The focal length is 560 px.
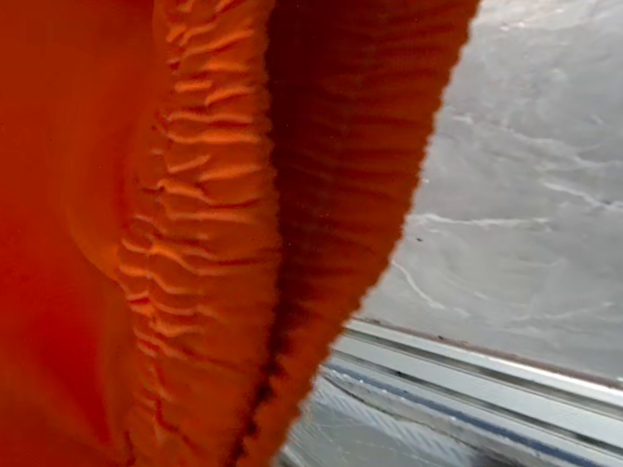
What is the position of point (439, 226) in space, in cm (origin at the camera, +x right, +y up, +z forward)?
(4.4, 0.4, 22.1)

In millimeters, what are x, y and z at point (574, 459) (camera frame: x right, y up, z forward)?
(110, -92, 288)

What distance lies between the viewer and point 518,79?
15.3 cm

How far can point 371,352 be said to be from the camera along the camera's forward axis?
343mm

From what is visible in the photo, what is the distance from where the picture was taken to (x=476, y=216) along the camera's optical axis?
204 mm

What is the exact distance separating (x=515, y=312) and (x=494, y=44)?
0.12 metres

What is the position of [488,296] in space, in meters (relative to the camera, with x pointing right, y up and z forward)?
(0.064, -0.021, 0.236)

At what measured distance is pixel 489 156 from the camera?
0.590 feet

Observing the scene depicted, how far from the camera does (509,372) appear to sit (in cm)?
26.7

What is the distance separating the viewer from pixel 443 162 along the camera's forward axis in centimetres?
19.2

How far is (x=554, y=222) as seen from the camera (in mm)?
186

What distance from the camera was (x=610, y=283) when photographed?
0.19m

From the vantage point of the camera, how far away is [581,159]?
0.16m
